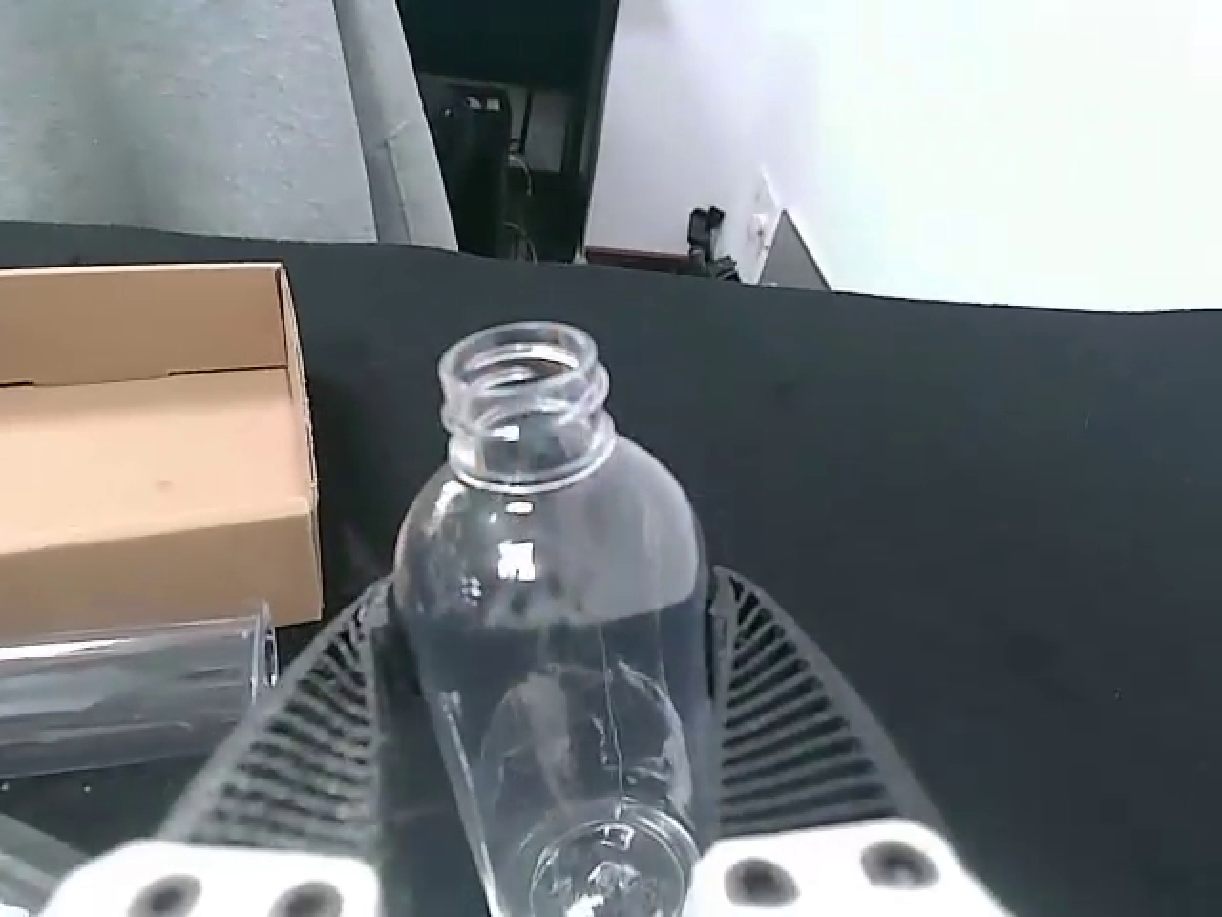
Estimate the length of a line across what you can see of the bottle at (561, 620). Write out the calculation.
Actual size ≈ 4.0 cm
Edges: (408, 625), (707, 616)
Size in the image = √((707 − 408)² + (625 − 616)²) = 299 px
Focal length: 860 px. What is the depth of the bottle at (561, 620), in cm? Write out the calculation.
Depth = focal length × actual size ÷ size in the image = 860 × 4.0 ÷ 299 = 11.5 cm
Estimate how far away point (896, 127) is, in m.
0.92
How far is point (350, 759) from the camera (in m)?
0.10
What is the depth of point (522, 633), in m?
0.11
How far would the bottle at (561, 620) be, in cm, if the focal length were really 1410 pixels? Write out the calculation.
Depth = focal length × actual size ÷ size in the image = 1410 × 4.0 ÷ 299 = 18.9 cm
